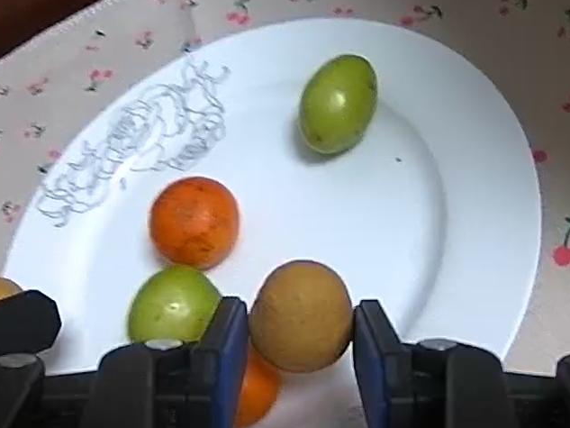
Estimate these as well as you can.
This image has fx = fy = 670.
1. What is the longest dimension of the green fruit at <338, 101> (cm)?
3.7
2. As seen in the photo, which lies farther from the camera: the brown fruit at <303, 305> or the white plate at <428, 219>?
white plate
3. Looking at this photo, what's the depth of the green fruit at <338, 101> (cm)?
22.9
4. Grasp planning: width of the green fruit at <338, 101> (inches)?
1.0
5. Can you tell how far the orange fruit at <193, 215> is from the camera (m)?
0.221
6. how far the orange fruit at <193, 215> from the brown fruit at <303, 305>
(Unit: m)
0.089
